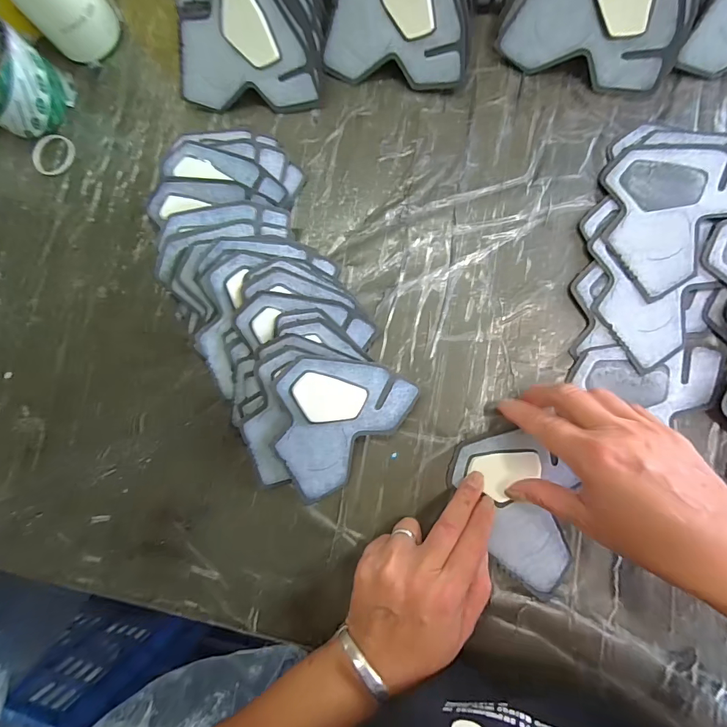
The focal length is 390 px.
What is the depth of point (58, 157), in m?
0.394
